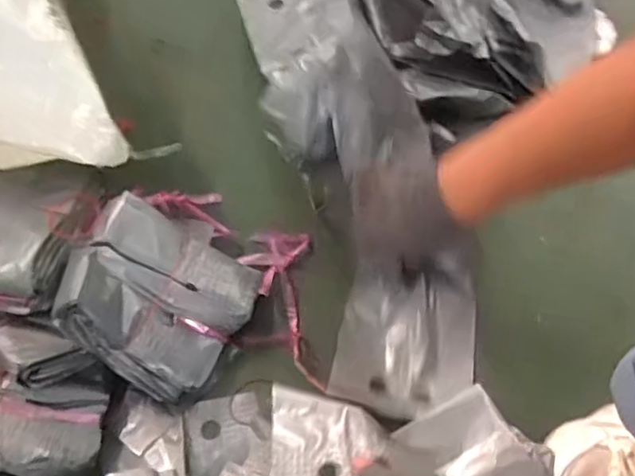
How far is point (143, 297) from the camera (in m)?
0.55
